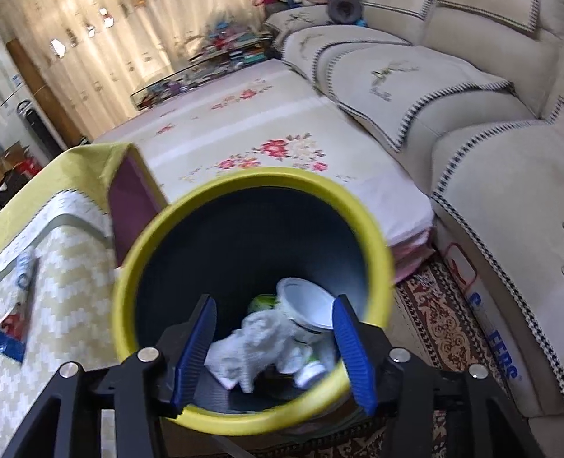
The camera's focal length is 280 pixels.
**How far from the camera would you say the spot at pixel [110, 375] is, in centimeters?**
6.4 cm

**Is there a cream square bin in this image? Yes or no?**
no

